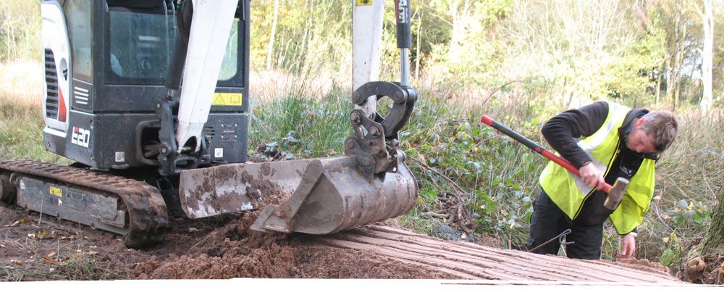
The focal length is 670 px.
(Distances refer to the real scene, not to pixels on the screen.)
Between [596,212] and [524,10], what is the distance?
15.1 meters

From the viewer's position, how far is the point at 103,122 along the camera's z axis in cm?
503

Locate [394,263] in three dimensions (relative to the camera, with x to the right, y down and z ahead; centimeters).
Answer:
(18, 63, 357)

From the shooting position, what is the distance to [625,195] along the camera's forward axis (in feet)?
14.5

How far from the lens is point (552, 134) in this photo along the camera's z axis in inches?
163

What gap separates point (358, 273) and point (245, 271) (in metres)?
0.66

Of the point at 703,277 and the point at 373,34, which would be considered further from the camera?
the point at 373,34

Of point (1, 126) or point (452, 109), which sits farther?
point (1, 126)

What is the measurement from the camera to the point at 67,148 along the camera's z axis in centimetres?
542

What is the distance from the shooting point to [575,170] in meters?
4.17

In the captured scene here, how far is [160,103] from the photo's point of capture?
196 inches

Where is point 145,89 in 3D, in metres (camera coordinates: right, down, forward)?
(-1.67, -0.43, 5.17)

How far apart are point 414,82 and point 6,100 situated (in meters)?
7.19

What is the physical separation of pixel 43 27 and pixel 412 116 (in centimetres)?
422

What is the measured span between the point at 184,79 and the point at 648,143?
3.00 m

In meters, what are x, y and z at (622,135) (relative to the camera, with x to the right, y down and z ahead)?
(1.62, -0.06, 4.17)

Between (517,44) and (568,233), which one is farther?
(517,44)

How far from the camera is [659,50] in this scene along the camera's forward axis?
16.8 meters

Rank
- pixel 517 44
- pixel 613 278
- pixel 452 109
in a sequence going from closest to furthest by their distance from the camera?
pixel 613 278
pixel 452 109
pixel 517 44

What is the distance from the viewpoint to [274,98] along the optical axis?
9250 mm

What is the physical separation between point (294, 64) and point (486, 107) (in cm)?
284

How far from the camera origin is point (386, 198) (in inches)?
159

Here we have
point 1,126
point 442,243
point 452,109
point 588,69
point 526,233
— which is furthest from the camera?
point 588,69
